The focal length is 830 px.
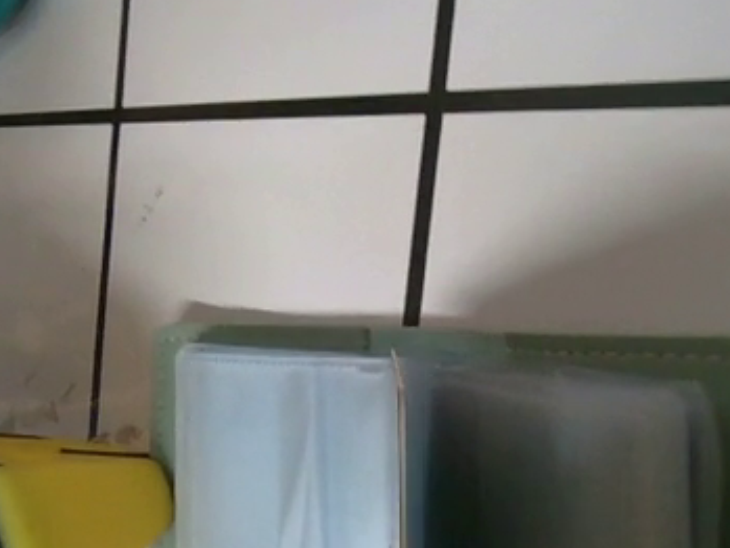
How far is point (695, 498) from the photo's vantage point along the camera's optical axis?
0.109 metres

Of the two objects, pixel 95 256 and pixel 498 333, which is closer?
pixel 498 333

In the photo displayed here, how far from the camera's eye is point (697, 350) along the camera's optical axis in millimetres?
116

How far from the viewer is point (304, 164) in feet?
0.557

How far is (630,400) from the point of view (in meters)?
0.113

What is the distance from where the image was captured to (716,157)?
0.117m

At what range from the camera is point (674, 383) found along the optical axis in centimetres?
11.4

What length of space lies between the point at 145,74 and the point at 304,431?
0.342 ft

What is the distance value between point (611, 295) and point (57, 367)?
16.2 cm

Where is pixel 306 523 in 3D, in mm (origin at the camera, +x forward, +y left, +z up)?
(149, 11, -46)

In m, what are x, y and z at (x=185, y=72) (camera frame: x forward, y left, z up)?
(0.197, 0.041, 0.046)

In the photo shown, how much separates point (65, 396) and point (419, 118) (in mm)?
132

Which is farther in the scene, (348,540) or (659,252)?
(348,540)

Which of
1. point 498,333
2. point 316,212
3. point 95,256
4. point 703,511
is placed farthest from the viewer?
point 95,256

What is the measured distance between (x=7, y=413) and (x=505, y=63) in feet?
0.603

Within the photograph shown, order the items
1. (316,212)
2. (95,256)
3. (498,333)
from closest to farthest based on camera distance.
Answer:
(498,333)
(316,212)
(95,256)

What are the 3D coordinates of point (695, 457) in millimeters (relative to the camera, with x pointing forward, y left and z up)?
(110, -45, -25)

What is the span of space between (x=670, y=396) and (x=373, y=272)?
0.063 m

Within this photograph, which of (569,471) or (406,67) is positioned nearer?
(569,471)

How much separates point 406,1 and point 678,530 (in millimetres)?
103

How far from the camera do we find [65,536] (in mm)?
160

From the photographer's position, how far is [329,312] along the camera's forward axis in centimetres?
16.3

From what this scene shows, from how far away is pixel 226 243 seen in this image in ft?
0.605
